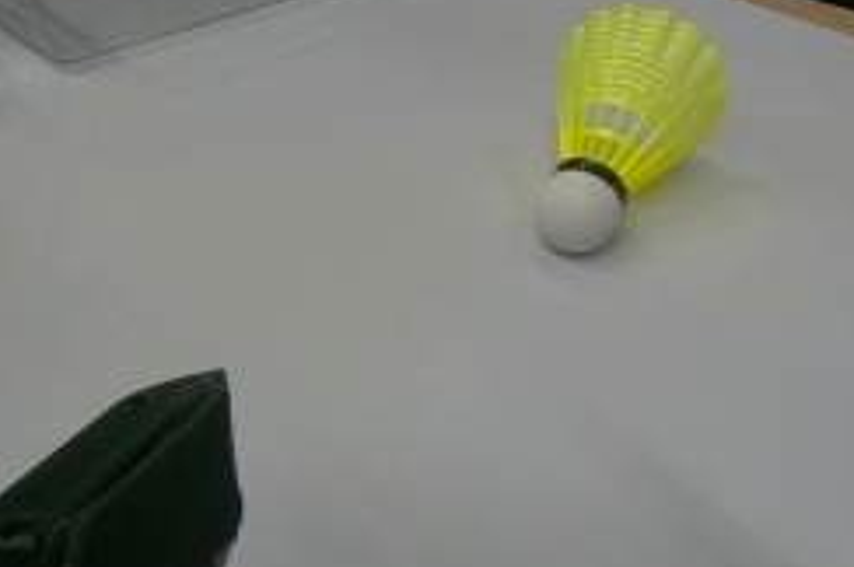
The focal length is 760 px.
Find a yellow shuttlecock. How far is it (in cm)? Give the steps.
Location: (642, 82)
Edge pixels: (562, 124), (701, 143)
Span in pixels = sqrt((701 - 562)^2 + (143 - 124)^2) = 140 px
Physical span ≈ 4.9 cm
Distance = focal length * physical span / span in pixels = 760 * 4.9 / 140 = 26.6 cm
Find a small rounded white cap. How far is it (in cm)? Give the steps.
Location: (582, 204)
Edge pixels: (559, 250), (597, 175)
Span in pixels = sqrt((597 - 559)^2 + (250 - 175)^2) = 84 px
Physical span ≈ 2.6 cm
Distance = focal length * physical span / span in pixels = 760 * 2.6 / 84 = 23.5 cm
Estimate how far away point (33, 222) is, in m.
0.264
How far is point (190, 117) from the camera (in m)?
0.319
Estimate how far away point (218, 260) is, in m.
0.250
